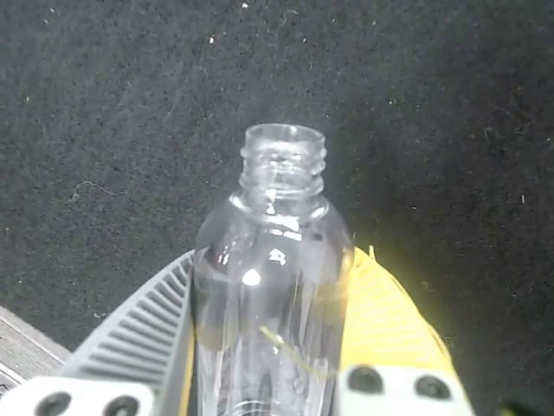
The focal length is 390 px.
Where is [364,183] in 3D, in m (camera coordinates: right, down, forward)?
(0.039, -0.012, 0.172)

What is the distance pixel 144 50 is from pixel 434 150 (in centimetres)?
13.6

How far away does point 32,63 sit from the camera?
0.636ft

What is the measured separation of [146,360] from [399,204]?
0.12 metres

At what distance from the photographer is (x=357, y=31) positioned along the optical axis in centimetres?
15.9

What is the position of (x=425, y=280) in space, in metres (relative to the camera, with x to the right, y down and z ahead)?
(0.067, 0.031, 0.175)

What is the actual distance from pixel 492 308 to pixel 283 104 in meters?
0.13

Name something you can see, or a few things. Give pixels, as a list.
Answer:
- clear bottle (277, 295)

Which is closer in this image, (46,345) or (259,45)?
(259,45)

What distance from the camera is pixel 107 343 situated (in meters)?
0.09

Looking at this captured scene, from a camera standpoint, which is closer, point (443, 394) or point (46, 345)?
point (443, 394)

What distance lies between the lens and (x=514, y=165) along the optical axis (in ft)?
0.52

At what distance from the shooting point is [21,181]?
21.0cm

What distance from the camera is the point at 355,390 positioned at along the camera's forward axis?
7.6 cm

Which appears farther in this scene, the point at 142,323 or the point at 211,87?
the point at 211,87

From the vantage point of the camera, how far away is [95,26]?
18.3 centimetres

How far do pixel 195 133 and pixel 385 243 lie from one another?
10.1 cm

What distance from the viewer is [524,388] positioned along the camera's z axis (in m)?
0.18
